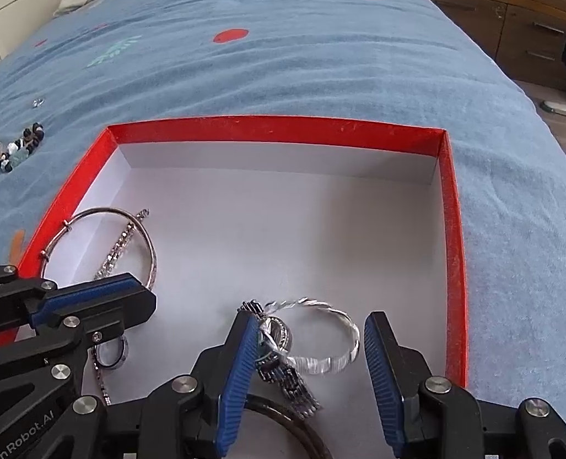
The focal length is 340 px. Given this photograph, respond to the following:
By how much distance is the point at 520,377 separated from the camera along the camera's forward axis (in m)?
0.105

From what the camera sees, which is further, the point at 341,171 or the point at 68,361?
the point at 341,171

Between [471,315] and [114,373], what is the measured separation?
0.540 ft

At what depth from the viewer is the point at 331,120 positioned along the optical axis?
15.8 cm

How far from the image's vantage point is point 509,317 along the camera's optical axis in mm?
123

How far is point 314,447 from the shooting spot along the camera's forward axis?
10.2 centimetres

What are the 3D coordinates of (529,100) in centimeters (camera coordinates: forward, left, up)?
(26.5, -25.2, 13.6)

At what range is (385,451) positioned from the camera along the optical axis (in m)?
0.101

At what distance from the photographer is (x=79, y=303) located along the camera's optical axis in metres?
0.122

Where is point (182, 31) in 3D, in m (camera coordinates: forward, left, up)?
(0.417, 0.150, 0.285)

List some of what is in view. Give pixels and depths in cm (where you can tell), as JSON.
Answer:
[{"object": "shallow red-rimmed cardboard box", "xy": [452, 243], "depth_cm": 11.6}, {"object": "twisted silver wire hoop", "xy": [331, 344]}, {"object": "blue patterned bed", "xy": [304, 50], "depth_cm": 29.8}, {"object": "small dark-banded ring", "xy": [111, 354]}, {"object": "steel-linked wristwatch", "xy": [285, 375], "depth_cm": 12.2}]

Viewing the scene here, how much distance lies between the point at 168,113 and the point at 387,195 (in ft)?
0.635

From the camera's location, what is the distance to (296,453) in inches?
4.27

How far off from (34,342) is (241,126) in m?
0.141

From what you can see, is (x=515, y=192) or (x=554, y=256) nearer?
(x=554, y=256)

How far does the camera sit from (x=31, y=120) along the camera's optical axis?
1.027 ft
